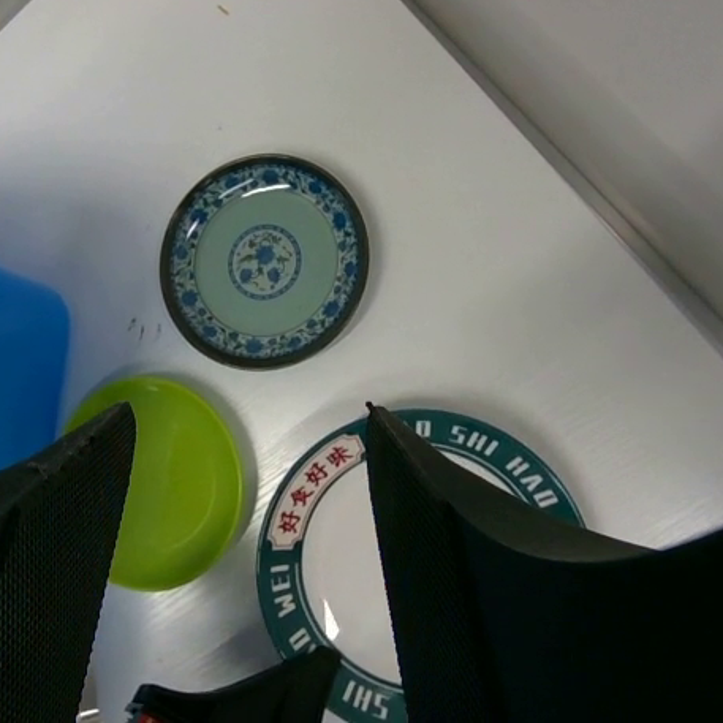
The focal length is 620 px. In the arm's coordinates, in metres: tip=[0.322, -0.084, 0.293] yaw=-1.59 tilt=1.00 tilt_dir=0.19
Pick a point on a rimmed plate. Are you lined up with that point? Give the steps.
Rimmed plate: pixel (266, 260)
Spot straight below the gripper: (391, 407)
Gap right in the image ≈ -0.085 m
Gap up in the image ≈ 0.102 m
Image right, in the arm's axes = (cos(yaw), sin(yaw)) = (cos(-1.59), sin(-1.59)) = (-0.019, -1.000)
Image up, in the arm's axes = (-sin(yaw), cos(yaw)) = (1.000, -0.019)
Move = gap right * image right + gap up * image up = -0.085 * (-0.019, -1.000) + 0.102 * (1.000, -0.019) = (0.104, 0.083) m
Target = tip + move = (0.322, -0.084) + (0.104, 0.083) = (0.426, -0.001) m
Distance to move = sqrt(0.104^2 + 0.083^2) = 0.133 m
Lined up (within 0.02 m)? 0.133 >= 0.02, so no
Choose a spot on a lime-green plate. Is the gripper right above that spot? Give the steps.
Lime-green plate: pixel (185, 492)
Spot straight below the gripper: (391, 407)
Gap right in the image ≈ -0.145 m
Gap up in the image ≈ -0.062 m
Image right, in the arm's axes = (cos(yaw), sin(yaw)) = (cos(-1.59), sin(-1.59)) = (-0.019, -1.000)
Image up, in the arm's axes = (-sin(yaw), cos(yaw)) = (1.000, -0.019)
Move = gap right * image right + gap up * image up = -0.145 * (-0.019, -1.000) + (-0.062) * (1.000, -0.019) = (-0.059, 0.146) m
Target = tip + move = (0.322, -0.084) + (-0.059, 0.146) = (0.263, 0.062) m
Distance to move = sqrt((-0.059)^2 + 0.146^2) = 0.157 m
Lined up (within 0.02 m)? 0.157 >= 0.02, so no
